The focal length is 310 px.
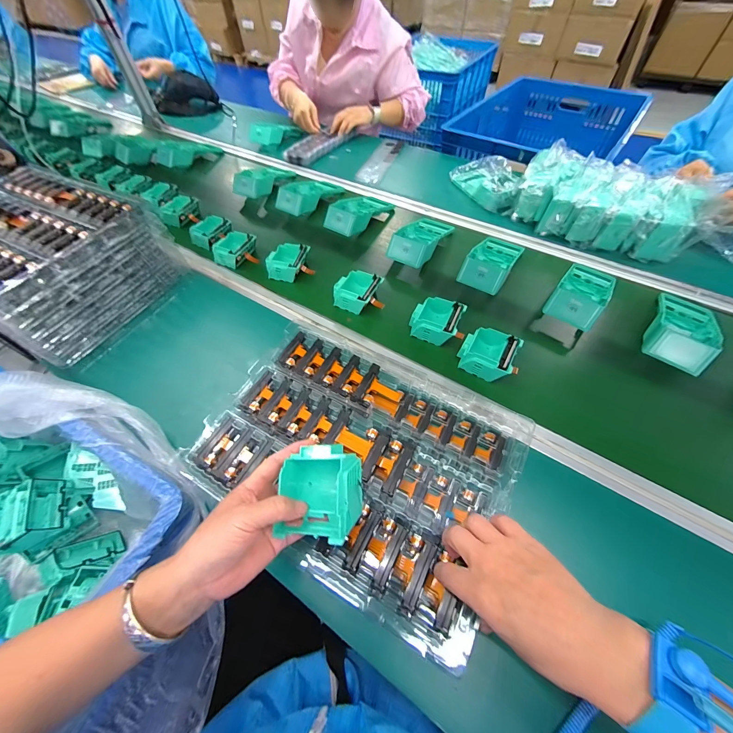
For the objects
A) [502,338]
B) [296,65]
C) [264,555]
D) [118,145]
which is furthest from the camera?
[296,65]

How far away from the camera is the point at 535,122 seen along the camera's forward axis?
4.543 ft

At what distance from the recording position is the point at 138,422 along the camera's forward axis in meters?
0.421

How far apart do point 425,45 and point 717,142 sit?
167.5 centimetres

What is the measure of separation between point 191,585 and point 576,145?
1.886 m

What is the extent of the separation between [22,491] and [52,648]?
0.982ft

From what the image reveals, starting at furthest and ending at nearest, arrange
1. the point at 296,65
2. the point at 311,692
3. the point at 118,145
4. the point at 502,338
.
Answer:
the point at 296,65 → the point at 118,145 → the point at 502,338 → the point at 311,692

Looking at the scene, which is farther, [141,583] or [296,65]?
[296,65]

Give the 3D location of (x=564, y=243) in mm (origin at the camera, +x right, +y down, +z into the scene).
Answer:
(443, -274, 688)

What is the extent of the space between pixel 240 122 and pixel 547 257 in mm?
1211

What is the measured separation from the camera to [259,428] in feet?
1.338

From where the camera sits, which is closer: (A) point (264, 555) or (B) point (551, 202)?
(A) point (264, 555)

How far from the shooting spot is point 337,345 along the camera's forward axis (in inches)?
18.79

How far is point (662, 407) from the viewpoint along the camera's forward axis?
2.014 ft

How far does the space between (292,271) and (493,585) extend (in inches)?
22.36

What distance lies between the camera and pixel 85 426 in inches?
15.63

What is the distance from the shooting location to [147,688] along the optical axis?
33.7 cm

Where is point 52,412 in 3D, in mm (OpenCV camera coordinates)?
(-408, 59, 400)

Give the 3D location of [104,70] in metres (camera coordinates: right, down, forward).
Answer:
(-1.190, -1.348, 1.401)

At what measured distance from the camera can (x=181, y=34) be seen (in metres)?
1.393

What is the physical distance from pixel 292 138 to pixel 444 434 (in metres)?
1.161

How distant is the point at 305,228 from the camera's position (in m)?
0.767

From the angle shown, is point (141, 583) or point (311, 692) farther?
point (311, 692)
